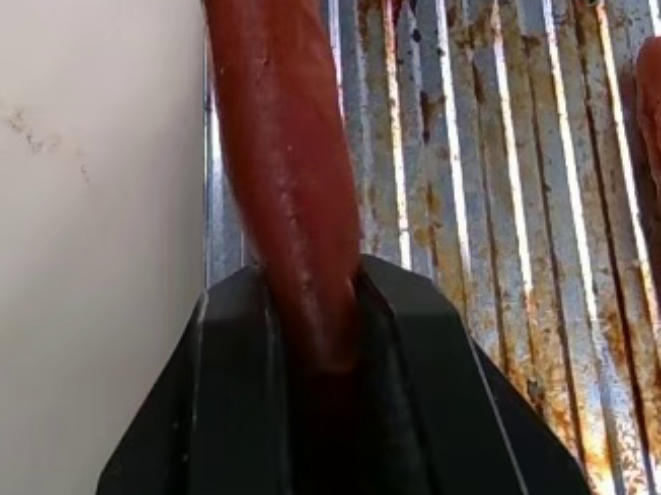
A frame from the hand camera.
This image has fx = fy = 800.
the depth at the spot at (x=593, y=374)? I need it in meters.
Around 0.170 m.

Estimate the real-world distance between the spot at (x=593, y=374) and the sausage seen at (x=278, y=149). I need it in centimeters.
Around 10.9 cm.

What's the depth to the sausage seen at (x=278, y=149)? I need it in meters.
Around 0.087 m.

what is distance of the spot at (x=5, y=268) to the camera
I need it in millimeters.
Around 171 mm.

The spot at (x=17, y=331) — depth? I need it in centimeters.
Around 16.8 cm.

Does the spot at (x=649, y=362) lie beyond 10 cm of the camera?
Yes.

